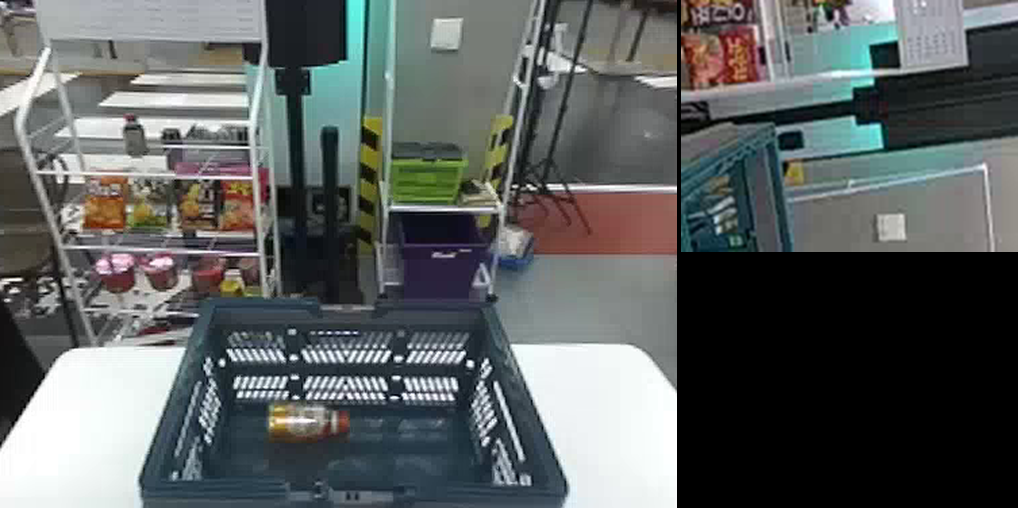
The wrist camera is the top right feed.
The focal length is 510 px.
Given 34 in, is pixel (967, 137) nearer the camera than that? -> no
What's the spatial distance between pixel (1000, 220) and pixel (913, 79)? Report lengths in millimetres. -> 1085 mm
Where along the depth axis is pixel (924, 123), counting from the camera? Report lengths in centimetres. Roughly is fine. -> 160 cm
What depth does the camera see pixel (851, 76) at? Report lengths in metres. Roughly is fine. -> 1.39 m
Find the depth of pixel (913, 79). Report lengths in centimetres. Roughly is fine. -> 154 cm
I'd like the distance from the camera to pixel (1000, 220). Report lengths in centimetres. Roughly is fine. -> 232 cm
